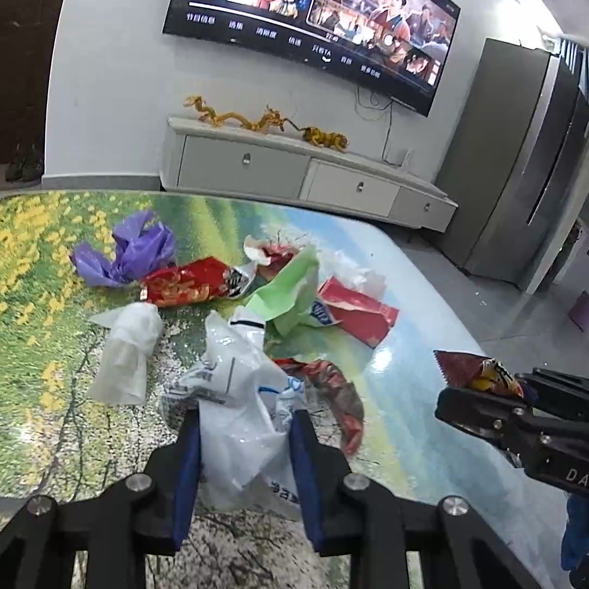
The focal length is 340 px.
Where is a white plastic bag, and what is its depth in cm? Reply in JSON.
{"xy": [136, 324], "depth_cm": 18.6}
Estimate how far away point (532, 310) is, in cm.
192.1
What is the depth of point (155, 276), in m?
0.226
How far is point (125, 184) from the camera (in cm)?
147.7
